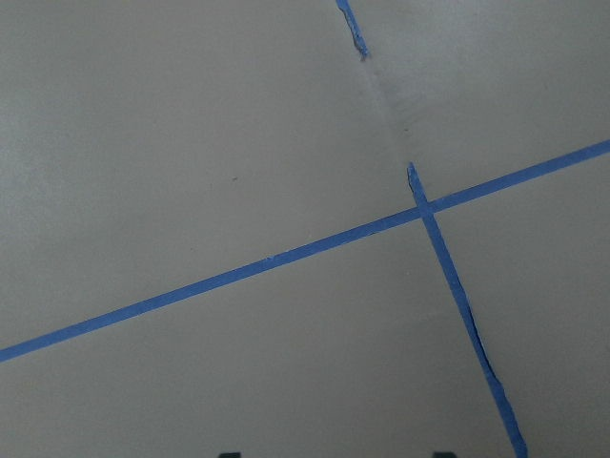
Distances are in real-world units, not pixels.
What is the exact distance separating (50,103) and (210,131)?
0.16 meters

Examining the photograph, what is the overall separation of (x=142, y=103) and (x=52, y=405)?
0.28 m

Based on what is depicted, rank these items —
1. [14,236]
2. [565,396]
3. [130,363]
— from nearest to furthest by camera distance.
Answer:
[565,396] → [130,363] → [14,236]

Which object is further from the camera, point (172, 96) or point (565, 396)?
point (172, 96)

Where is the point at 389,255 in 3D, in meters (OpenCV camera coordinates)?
(0.069, 0.019, 0.366)

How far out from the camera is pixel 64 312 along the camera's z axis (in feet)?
1.26

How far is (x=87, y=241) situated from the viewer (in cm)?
39.3

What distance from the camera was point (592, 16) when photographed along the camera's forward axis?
0.38 metres

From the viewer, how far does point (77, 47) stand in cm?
42.7

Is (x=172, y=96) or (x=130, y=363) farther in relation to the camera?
(x=172, y=96)

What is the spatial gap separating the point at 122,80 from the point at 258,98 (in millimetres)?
133

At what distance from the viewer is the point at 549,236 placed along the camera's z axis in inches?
14.00

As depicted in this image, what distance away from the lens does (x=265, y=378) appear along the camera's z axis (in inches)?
14.14

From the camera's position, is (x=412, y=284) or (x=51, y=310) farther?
(x=51, y=310)

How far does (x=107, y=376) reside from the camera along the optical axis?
0.37 m

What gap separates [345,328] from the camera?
0.36 m

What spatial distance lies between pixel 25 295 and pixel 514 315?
1.357ft

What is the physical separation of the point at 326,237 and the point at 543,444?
0.23 metres

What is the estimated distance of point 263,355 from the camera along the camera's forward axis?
36.2 centimetres

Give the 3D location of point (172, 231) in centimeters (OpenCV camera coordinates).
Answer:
(-11.6, 0.0, 38.7)

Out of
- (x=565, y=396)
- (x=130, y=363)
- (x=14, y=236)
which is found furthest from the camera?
(x=14, y=236)

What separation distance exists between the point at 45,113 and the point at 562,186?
1.527 ft

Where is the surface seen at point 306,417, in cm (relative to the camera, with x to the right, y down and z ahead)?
(0.1, 14.7, 35.2)
